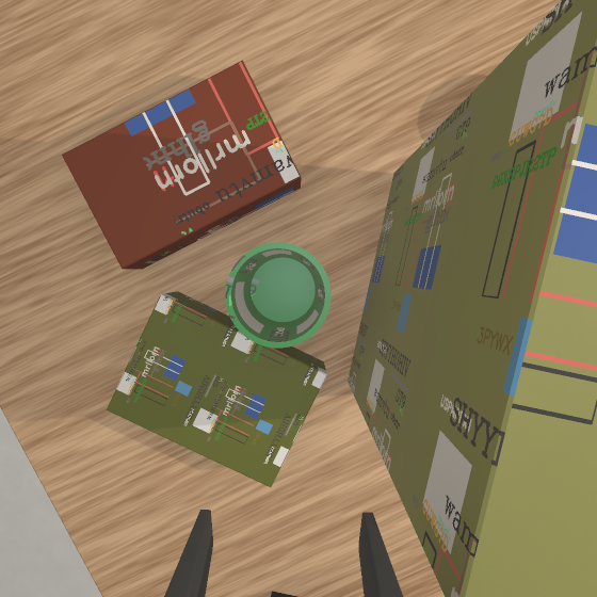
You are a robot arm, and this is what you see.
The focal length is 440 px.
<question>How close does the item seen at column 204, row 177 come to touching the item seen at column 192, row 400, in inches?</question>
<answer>1.0</answer>
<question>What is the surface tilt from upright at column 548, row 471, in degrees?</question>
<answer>90</answer>
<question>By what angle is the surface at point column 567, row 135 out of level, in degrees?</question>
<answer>89</answer>
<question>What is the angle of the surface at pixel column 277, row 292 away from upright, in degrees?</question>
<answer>90</answer>
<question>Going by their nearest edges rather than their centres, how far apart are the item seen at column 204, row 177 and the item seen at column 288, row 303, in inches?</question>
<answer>1.2</answer>
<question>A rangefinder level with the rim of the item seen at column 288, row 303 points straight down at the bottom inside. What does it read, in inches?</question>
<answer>3.0</answer>
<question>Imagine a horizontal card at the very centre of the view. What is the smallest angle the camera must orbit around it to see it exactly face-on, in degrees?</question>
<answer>3</answer>
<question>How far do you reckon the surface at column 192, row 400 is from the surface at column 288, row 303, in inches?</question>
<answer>3.6</answer>
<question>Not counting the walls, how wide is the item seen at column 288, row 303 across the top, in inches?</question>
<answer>2.0</answer>
